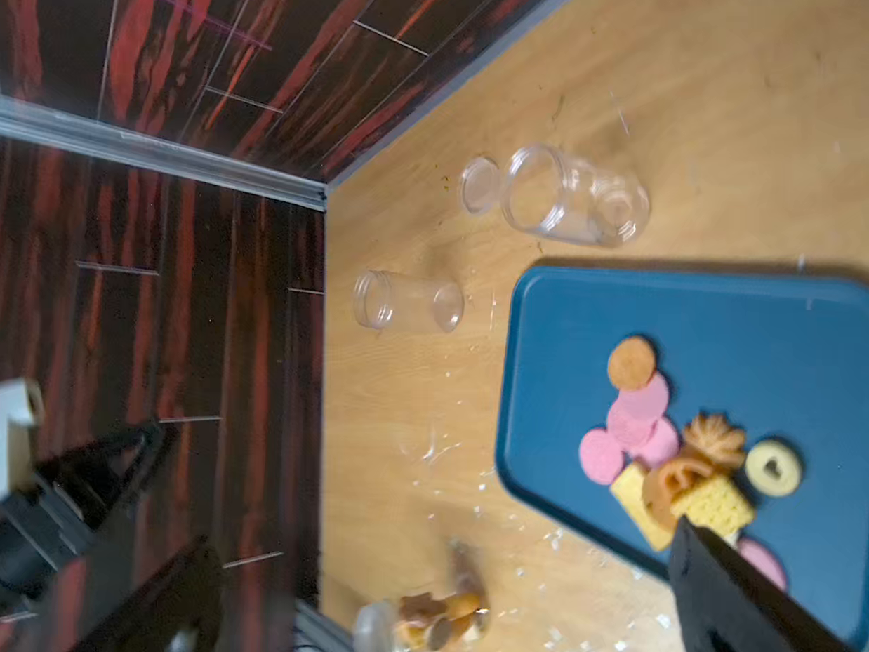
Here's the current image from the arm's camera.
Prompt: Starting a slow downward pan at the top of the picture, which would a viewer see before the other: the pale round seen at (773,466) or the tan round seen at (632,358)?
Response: The tan round

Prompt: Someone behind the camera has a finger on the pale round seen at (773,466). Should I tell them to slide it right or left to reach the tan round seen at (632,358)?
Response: Left

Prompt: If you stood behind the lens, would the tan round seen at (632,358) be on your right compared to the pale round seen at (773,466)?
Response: No

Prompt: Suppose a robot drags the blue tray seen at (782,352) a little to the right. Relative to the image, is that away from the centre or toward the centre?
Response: Away from the centre

